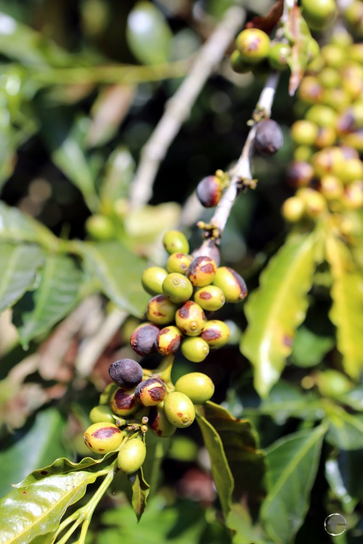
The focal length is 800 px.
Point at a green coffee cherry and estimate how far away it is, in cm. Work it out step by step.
Location: (196, 387)
Edges: (177, 381), (213, 392)
Size in pixels = sqrt((213 - 177)**2 + (392 - 381)**2) = 38 px
Real size ~ 1.5 cm
Depth = focal length * real size / size in pixels = 800 * 1.5 / 38 = 31.6 cm
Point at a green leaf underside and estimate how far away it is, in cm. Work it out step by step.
Location: (278, 309)
Edges: (256, 390), (301, 235)
Size in pixels = sqrt((301 - 256)**2 + (390 - 235)**2) = 161 px
Real size ~ 8.0 cm
Depth = focal length * real size / size in pixels = 800 * 8.0 / 161 = 39.8 cm
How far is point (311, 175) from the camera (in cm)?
42.6
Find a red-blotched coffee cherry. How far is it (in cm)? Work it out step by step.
Location: (103, 437)
Edges: (83, 438), (121, 436)
Size in pixels = sqrt((121 - 83)**2 + (438 - 436)**2) = 38 px
Real size ~ 1.4 cm
Depth = focal length * real size / size in pixels = 800 * 1.4 / 38 = 29.5 cm
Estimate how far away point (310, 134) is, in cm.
43.0
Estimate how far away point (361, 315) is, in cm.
40.0
